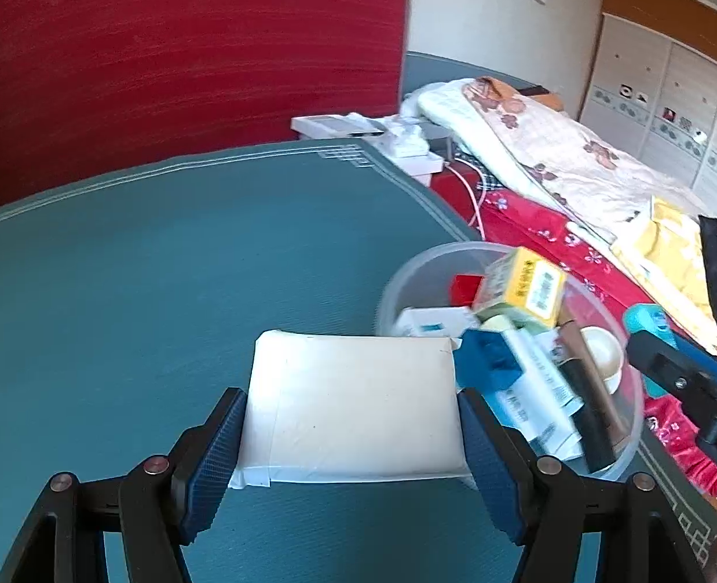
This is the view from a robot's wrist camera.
The distance from the camera to pixel <443, 62> is 1612mm.
Between pixel <409, 237> and pixel <443, 62>, the distance is 1766mm.
In this photo, of pixel <440, 215> and pixel <341, 115>, the more distant one is pixel <341, 115>.
The camera sees pixel <373, 452> at a depth of 95mm.
Measured in 3D, the distance from pixel <373, 452> to pixel <341, 115> is 1307mm.
Of pixel <282, 92> and pixel <85, 187>, nearest the camera position is pixel <85, 187>.
Between pixel <282, 92> and pixel <440, 215>, the distance is 1003mm.
